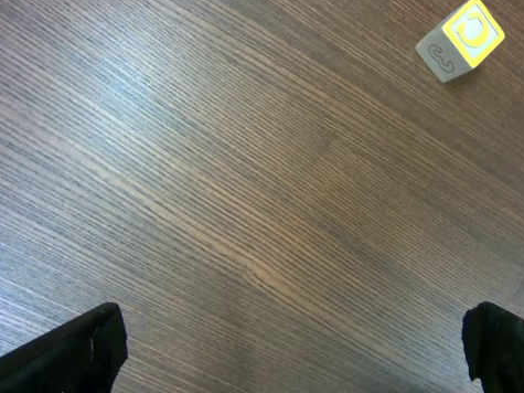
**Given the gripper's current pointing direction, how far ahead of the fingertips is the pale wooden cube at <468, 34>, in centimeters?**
14.7 cm

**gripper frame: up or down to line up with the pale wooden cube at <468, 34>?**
up

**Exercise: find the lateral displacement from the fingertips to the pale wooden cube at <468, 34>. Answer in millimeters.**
right: 93 mm

